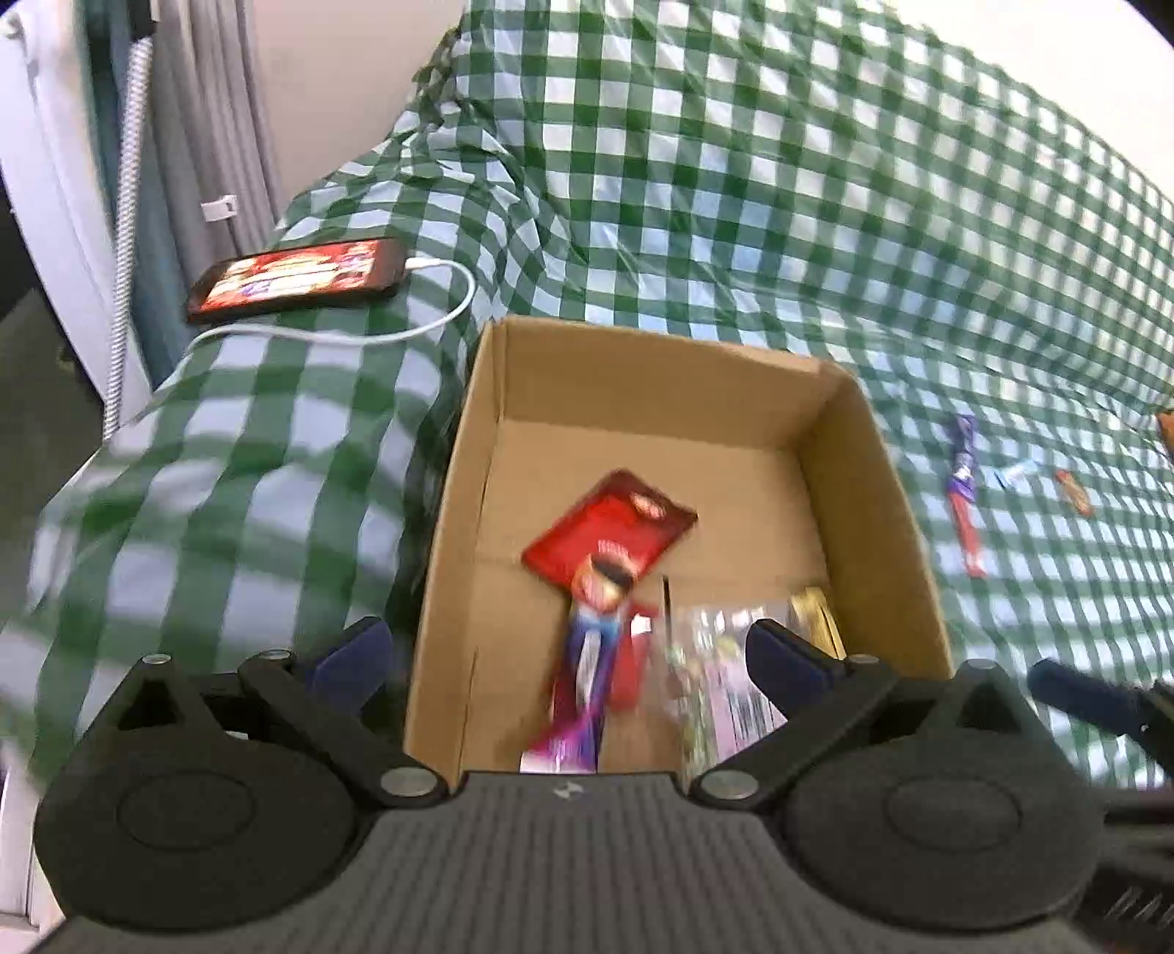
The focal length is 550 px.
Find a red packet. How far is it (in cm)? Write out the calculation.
Pixel: (617, 531)
Edges: (574, 505), (647, 572)
Size in pixels = sqrt((647 - 574)^2 + (572 - 505)^2) = 99 px
Actual size: about 7.1 cm
Distance = focal length * actual size / size in pixels = 550 * 7.1 / 99 = 39.4 cm
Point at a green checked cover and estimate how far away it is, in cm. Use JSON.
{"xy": [805, 177], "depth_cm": 51.6}
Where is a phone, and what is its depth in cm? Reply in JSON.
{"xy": [336, 273], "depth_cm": 31.9}
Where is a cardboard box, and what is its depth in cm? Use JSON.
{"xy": [768, 442], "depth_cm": 44.9}
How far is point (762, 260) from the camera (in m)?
0.593
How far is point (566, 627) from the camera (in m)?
0.347
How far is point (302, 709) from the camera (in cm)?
7.3
